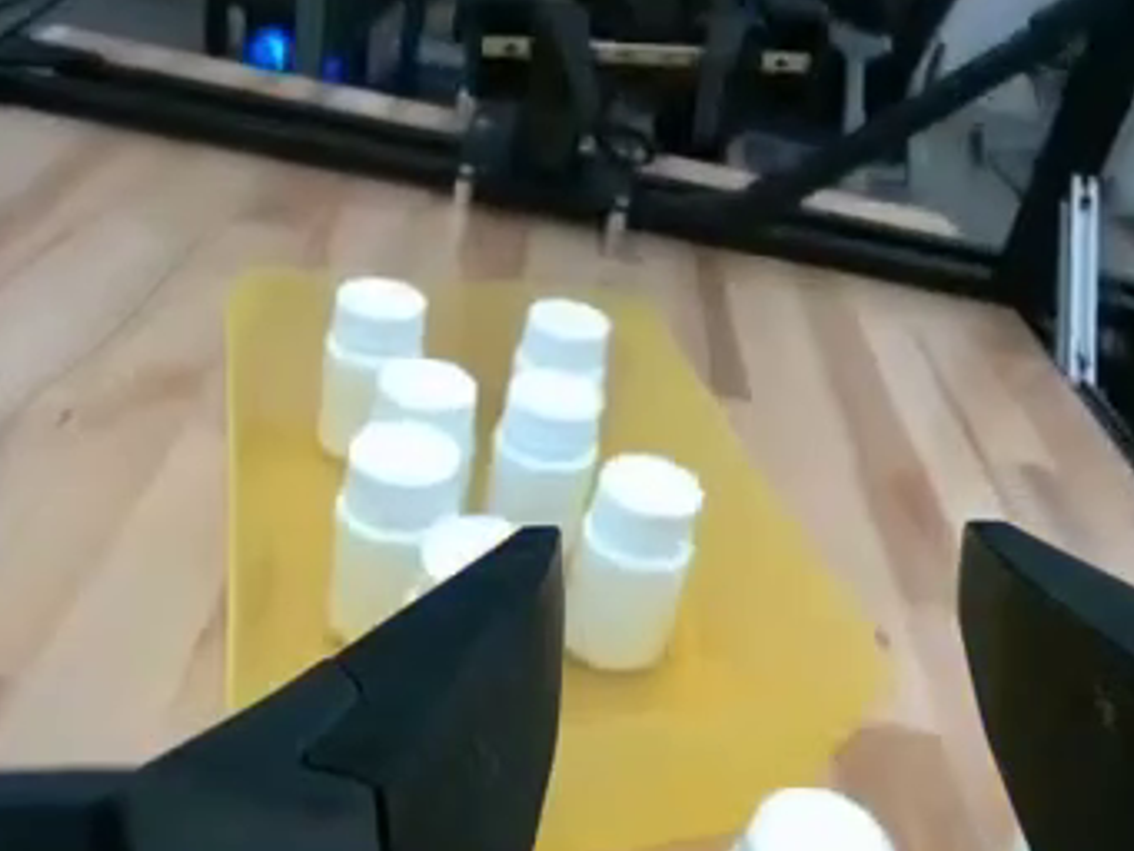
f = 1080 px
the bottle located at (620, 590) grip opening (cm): 3.6
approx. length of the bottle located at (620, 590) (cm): 7.7
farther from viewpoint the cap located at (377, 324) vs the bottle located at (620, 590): cap
